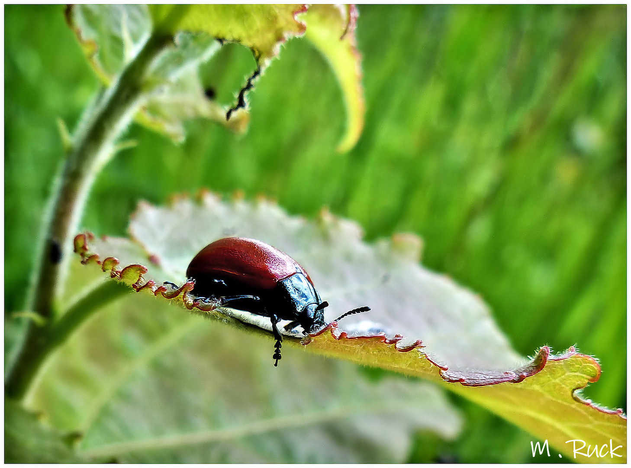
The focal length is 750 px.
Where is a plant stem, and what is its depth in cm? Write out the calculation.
Position in the image: (73, 205)
Edges: (8, 394), (154, 33)
Size in pixels = sqrt((154 - 8)^2 + (394 - 33)^2) = 389 px
True size ≈ 2.3 cm
Distance from the camera = focal length * true size / size in pixels = 750 * 2.3 / 389 = 4.4 cm
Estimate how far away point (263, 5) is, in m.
0.037
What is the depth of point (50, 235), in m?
0.043
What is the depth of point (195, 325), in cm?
6.1
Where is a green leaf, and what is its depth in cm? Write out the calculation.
Position in the image: (394, 323)
Edges: (79, 235), (625, 417)
Size in pixels = sqrt((625 - 79)^2 + (417 - 235)^2) = 576 px
True size ≈ 3.7 cm
Distance from the camera = focal length * true size / size in pixels = 750 * 3.7 / 576 = 4.8 cm
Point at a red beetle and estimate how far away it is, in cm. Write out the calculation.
Position in the image: (259, 284)
Edges: (196, 255), (369, 309)
Size in pixels = sqrt((369 - 196)^2 + (309 - 255)^2) = 181 px
True size ≈ 1.1 cm
Distance from the camera = focal length * true size / size in pixels = 750 * 1.1 / 181 = 4.6 cm
